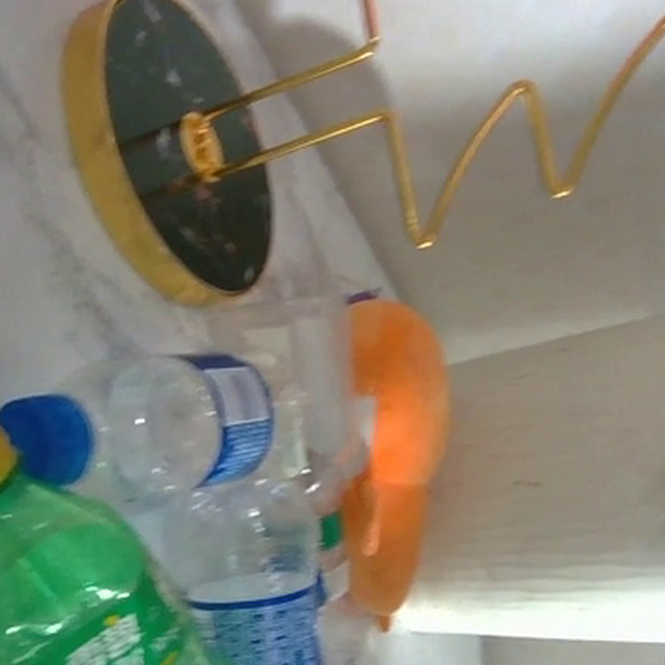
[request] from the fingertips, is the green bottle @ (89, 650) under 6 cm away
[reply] no
